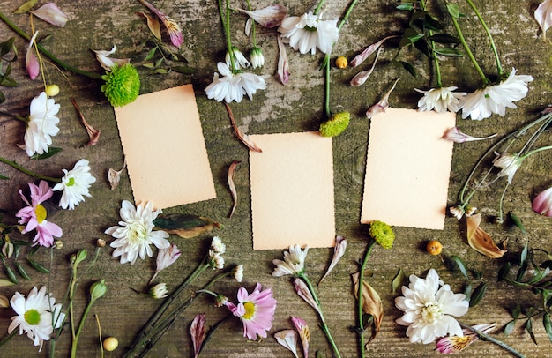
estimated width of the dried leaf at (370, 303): 0.6 inches
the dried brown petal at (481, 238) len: 1.6 inches
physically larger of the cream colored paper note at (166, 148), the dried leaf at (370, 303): The cream colored paper note
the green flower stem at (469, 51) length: 2.8 inches
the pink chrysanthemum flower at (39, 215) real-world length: 2.0 inches
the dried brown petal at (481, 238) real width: 0.7 inches
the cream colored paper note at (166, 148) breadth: 2.5 inches
